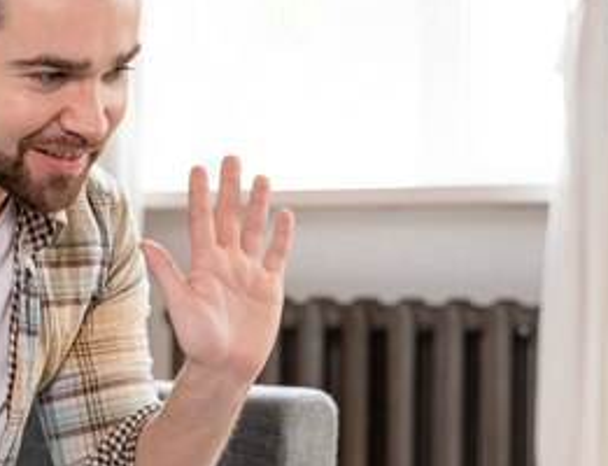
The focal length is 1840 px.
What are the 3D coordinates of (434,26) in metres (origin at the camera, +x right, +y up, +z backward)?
(0.28, 0.45, -4.07)

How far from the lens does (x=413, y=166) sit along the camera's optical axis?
408 centimetres

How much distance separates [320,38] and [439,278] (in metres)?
0.65

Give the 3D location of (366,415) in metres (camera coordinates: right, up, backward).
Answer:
(0.13, -0.38, -3.86)

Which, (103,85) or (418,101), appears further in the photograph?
(418,101)

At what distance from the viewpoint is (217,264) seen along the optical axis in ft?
5.59

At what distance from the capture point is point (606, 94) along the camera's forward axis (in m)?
3.60

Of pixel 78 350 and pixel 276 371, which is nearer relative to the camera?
pixel 78 350

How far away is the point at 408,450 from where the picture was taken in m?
3.80

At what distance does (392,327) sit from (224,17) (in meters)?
0.93

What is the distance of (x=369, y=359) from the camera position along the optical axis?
386cm

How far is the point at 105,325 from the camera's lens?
201 centimetres

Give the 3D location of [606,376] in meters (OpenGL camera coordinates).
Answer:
(0.58, -0.27, -3.57)

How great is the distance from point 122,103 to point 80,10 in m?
0.11

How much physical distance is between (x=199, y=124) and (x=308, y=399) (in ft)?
6.51

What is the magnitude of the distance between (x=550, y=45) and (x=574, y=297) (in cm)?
66

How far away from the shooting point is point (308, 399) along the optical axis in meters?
2.43

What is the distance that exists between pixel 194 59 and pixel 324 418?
2.03 meters

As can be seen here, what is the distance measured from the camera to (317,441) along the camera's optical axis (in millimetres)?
2427

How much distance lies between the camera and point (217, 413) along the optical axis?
1.81 m

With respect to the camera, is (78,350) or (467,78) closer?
(78,350)
